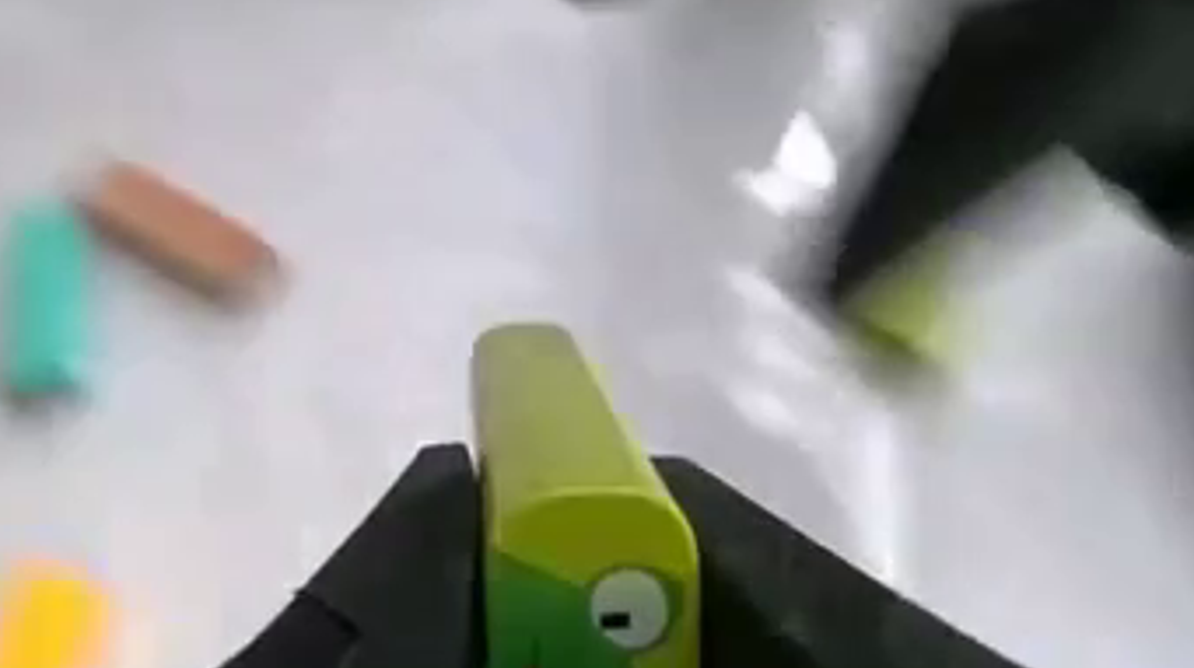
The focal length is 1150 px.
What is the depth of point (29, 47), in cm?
47.8
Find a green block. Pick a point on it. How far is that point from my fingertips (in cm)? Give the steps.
Where the fingertips would meet: at (546, 511), depth ~ 10.9 cm
Green block: at (575, 613), depth ~ 7.9 cm
Ahead = object depth - fingertip depth = 7.9 - 10.9 = -3.0 cm
Right of the fingertips ~ -0.1 cm
Down from the fingertips ~ 0.2 cm
Straight-line distance = sqrt(ahead**2 + right**2 + down**2) = sqrt((-3.0)**2 + (-0.1)**2 + 0.2**2) = 3.0 cm
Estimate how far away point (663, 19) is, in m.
0.47
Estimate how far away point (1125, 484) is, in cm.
32.7
